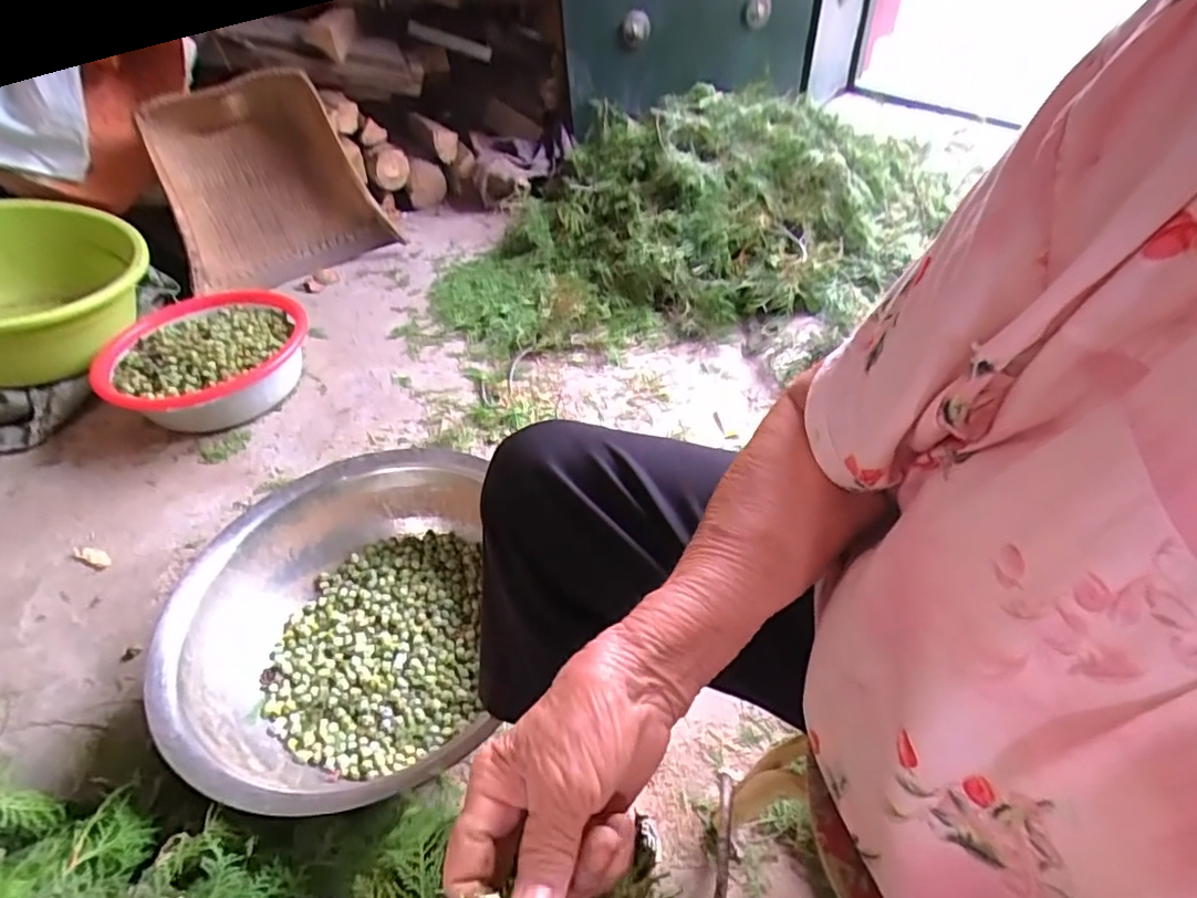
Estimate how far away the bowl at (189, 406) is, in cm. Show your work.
Endpoints: (89, 383), (304, 344)
Real size ≈ 41.1 cm
Size in the image = √((304 − 89)² + (383 − 344)²) = 219 px
Focal length ≈ 620 px
Distance from the camera = focal length × real size / size in the image = 620 × 41.1 / 219 = 116.4 cm
